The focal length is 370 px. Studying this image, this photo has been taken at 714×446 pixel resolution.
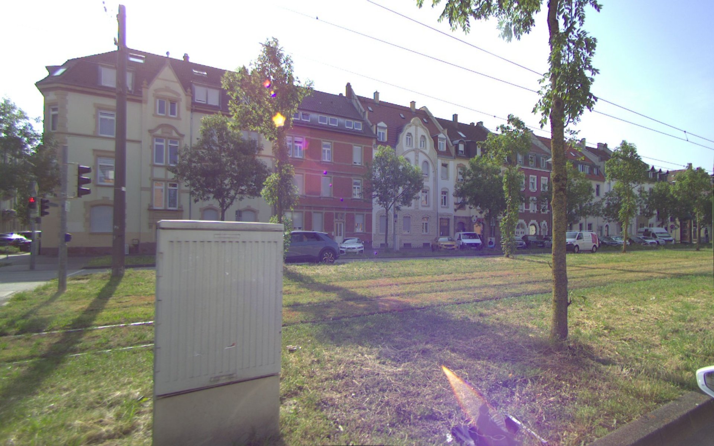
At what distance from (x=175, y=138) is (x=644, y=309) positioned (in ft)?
107

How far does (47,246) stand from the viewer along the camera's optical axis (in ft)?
87.2

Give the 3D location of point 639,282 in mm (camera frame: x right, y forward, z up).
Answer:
(7689, 10071, -1508)

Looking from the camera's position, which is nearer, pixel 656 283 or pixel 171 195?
pixel 656 283

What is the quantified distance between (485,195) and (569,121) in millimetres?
32799

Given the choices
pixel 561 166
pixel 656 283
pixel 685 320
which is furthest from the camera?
pixel 656 283

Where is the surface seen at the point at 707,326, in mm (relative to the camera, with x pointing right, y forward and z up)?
(5155, 5424, -1435)

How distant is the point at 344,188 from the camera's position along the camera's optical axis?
3876 centimetres

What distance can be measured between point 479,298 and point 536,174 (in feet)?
177

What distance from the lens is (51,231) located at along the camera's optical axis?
26.6 meters

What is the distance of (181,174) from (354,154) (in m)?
19.2

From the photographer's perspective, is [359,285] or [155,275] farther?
[155,275]

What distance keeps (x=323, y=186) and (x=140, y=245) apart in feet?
56.0

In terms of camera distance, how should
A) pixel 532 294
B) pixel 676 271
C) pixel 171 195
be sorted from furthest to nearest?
pixel 171 195 → pixel 676 271 → pixel 532 294

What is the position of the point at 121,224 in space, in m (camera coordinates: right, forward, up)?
(-7.62, 11.71, 0.04)

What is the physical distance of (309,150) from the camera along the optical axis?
3687cm

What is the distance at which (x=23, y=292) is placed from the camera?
834 cm

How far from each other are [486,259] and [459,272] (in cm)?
556

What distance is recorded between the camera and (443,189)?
46.3m

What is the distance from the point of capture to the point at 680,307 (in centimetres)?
665

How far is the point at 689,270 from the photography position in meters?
14.2

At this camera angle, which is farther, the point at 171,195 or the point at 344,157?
the point at 344,157

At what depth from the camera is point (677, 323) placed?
5570 millimetres
